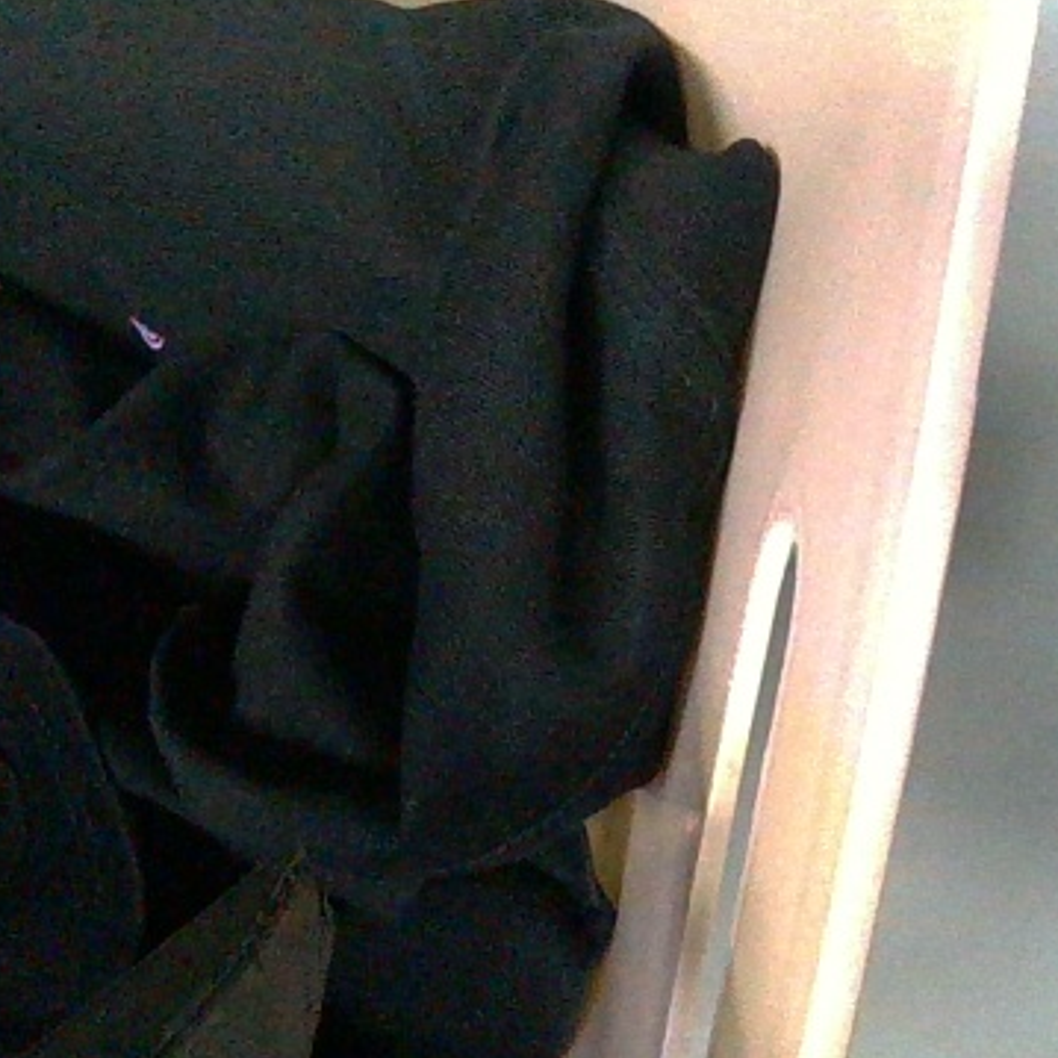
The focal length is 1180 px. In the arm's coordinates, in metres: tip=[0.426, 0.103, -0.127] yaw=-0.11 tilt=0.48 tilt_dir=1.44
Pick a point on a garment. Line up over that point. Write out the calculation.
Garment: pixel (307, 399)
Going straight down, the gripper lands at: (771, 867)
Gap right in the picture ≈ -0.074 m
Gap up in the picture ≈ 0.052 m
Picture right, in the arm's axes = (cos(yaw), sin(yaw)) = (cos(-0.11), sin(-0.11)) = (0.994, -0.110)
Picture up, in the arm's axes = (-sin(yaw), cos(yaw)) = (0.110, 0.994)
Move = gap right × picture right + gap up × picture up = -0.074 × (0.994, -0.110) + 0.052 × (0.110, 0.994) = (-0.068, 0.060) m
New position = tip + move = (0.426, 0.103) + (-0.068, 0.060) = (0.358, 0.163) m
Distance to move = √((-0.068)² + 0.060²) = 0.091 m
Lined up already (within 0.02 m)? 0.091 ≥ 0.02, so no
